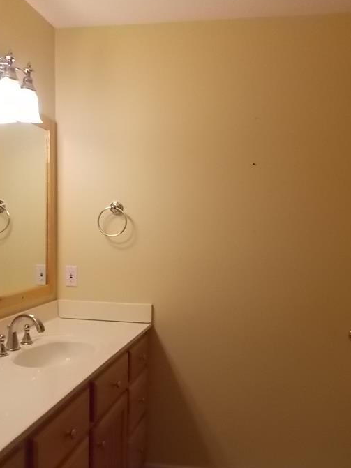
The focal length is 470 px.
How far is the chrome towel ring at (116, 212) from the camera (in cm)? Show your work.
Opposite edges: (113, 201), (113, 238)
Physical size: about 19.7 cm
Size in pixels = 238 - 201 = 37 px
Depth = focal length * physical size / size in pixels = 470 * 19.7 / 37 = 250.2 cm
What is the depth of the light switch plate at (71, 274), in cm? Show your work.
Opposite edges: (71, 265), (71, 287)
Physical size: about 12.1 cm
Size in pixels = 287 - 265 = 22 px
Depth = focal length * physical size / size in pixels = 470 * 12.1 / 22 = 258.5 cm
